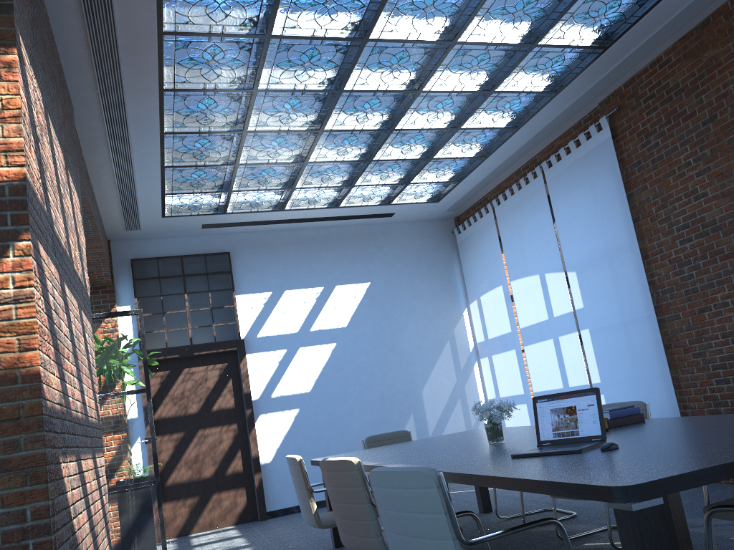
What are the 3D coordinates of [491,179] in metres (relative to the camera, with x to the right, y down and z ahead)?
(1.70, -1.66, 8.69)

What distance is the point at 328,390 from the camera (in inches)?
357

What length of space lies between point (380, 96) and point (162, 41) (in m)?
2.10

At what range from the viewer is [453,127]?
6.88 meters

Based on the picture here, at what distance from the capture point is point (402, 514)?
8.19 feet

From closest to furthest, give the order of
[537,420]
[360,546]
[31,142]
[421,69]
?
[31,142] → [537,420] → [360,546] → [421,69]

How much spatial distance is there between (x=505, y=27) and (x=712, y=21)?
1851mm

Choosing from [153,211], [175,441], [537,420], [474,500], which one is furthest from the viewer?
[175,441]

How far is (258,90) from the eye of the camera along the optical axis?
5473mm

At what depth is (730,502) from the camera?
326cm

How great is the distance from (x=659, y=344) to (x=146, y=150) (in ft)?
17.7

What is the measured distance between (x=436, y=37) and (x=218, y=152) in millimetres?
2596

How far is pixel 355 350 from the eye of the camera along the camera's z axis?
9321 millimetres

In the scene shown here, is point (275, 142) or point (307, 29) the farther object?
point (275, 142)

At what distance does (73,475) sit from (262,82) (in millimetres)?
3560

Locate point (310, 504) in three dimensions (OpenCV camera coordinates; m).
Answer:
(-0.44, 1.57, 4.86)

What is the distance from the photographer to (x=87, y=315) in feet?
15.2

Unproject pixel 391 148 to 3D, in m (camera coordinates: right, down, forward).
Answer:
(0.27, -1.71, 7.16)

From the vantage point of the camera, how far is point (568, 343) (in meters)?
7.64

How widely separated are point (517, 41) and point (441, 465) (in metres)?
3.76

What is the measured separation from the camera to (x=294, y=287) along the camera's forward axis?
9259 mm

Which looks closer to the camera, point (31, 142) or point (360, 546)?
point (31, 142)

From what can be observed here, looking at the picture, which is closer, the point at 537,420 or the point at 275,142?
the point at 537,420
